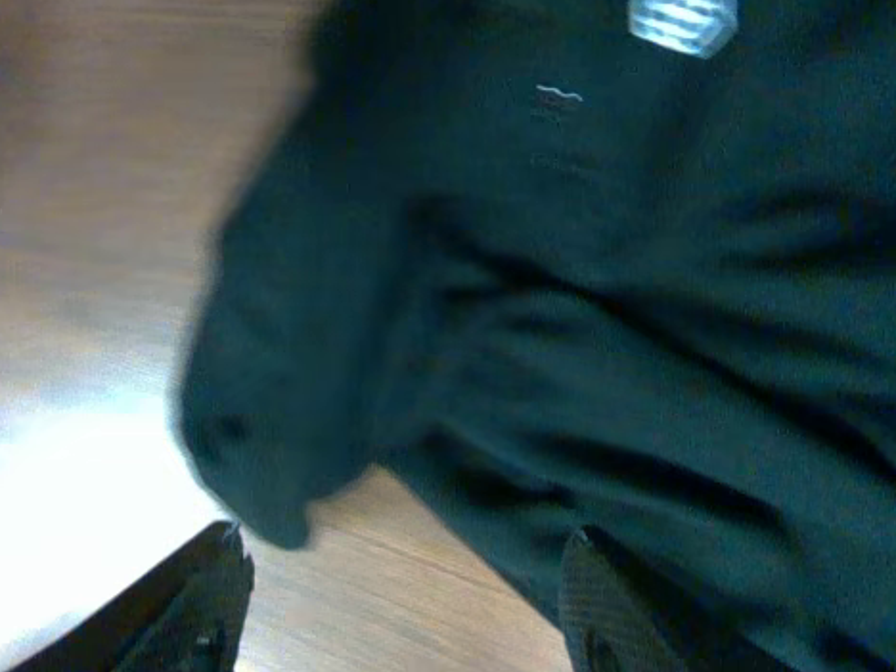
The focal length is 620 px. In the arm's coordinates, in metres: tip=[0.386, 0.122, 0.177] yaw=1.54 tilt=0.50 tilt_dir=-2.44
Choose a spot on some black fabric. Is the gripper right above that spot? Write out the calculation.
Black fabric: at (630, 303)
Going straight down, the gripper lands at: (548, 383)
Offset right in the image ≈ 0.033 m
Offset up in the image ≈ 0.035 m
Image right, in the arm's axes = (cos(yaw), sin(yaw)) = (cos(1.54), sin(1.54)) = (0.031, 1.000)
Image up, in the arm's axes = (-sin(yaw), cos(yaw)) = (-1.000, 0.031)
Move = offset right × image right + offset up × image up = 0.033 × (0.031, 1.000) + 0.035 × (-1.000, 0.031) = (-0.034, 0.034) m
New position = tip + move = (0.386, 0.122) + (-0.034, 0.034) = (0.352, 0.156) m
Distance to move = √((-0.034)² + 0.034²) = 0.048 m
Lined up (within 0.02 m)? 0.048 ≥ 0.02, so no
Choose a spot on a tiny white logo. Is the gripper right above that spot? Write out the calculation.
Tiny white logo: at (682, 14)
Going straight down, the gripper lands at: (548, 383)
Offset right in the image ≈ 0.049 m
Offset up in the image ≈ 0.147 m
Image right, in the arm's axes = (cos(yaw), sin(yaw)) = (cos(1.54), sin(1.54)) = (0.031, 1.000)
Image up, in the arm's axes = (-sin(yaw), cos(yaw)) = (-1.000, 0.031)
Move = offset right × image right + offset up × image up = 0.049 × (0.031, 1.000) + 0.147 × (-1.000, 0.031) = (-0.145, 0.054) m
New position = tip + move = (0.386, 0.122) + (-0.145, 0.054) = (0.241, 0.176) m
Distance to move = √((-0.145)² + 0.054²) = 0.155 m
Lined up (within 0.02 m)? 0.155 ≥ 0.02, so no
